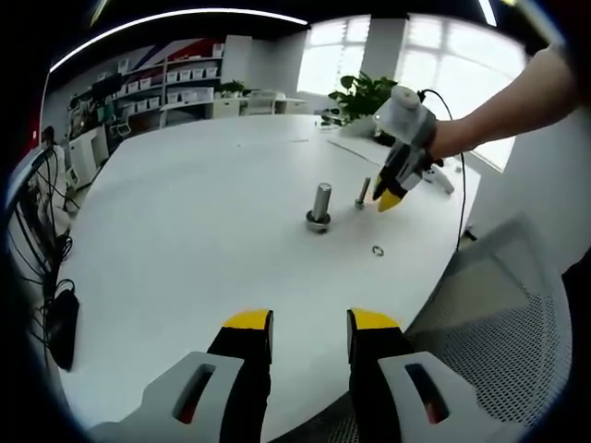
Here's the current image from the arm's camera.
In camera coordinates, the spot at pixel <242, 179> has a depth of 15 inches.
The white table at <202, 231> lies at a distance from the plant at <365, 92> of about 38 inches.
Looking through the camera, the thick threaded stud at <319, 206> is about 10 inches away.
The direct distance between the thick threaded stud at <319, 206> and the thinner stud at <363, 192> works out to 4 inches.
Looking at the plant at <365, 92> and the spot at pixel <273, 269>, the one further back is the plant at <365, 92>.
The camera is separated from the small washer at <379, 250> by 11 inches.
The 3D distance between the spot at pixel <376, 186> and the small washer at <379, 250> comes to 5 inches.
